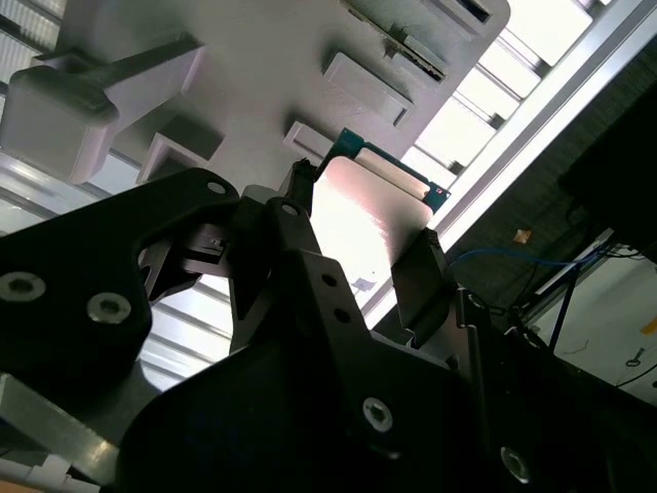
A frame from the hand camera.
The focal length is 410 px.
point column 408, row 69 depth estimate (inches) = 9.0
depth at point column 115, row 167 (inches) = 11.3
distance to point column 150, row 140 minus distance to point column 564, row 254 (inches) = -40.1
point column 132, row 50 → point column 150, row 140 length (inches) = 2.2
